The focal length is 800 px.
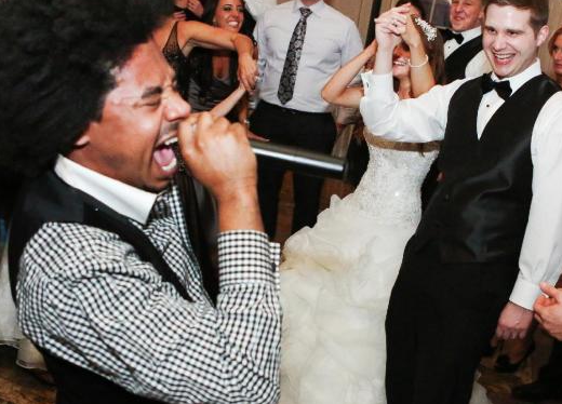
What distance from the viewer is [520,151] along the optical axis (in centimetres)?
214

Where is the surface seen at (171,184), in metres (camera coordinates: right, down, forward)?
(-0.20, -0.03, 1.45)

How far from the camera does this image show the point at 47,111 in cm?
121

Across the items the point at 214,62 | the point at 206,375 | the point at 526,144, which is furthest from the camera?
the point at 214,62

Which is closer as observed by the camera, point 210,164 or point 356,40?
point 210,164

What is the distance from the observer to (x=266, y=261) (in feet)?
4.05

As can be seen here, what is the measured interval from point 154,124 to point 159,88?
0.06 m

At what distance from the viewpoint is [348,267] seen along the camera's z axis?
305 cm

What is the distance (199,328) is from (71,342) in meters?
0.19

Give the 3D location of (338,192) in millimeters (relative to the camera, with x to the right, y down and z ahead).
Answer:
(477, -76, 6585)

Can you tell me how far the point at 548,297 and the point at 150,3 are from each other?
110cm

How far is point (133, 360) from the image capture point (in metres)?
1.15

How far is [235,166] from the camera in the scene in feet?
4.04

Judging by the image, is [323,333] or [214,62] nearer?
[323,333]

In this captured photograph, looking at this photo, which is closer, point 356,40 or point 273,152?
point 273,152

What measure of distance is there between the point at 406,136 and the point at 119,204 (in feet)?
4.93

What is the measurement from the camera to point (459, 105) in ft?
7.75

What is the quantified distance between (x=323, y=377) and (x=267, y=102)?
2.30 meters

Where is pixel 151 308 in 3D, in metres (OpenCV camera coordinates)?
(-0.19, 0.15, 1.17)

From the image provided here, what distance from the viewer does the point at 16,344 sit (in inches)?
128

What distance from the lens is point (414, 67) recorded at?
9.77 feet

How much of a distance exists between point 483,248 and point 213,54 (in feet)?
7.91

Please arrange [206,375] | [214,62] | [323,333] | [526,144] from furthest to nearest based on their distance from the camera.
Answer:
[214,62]
[323,333]
[526,144]
[206,375]
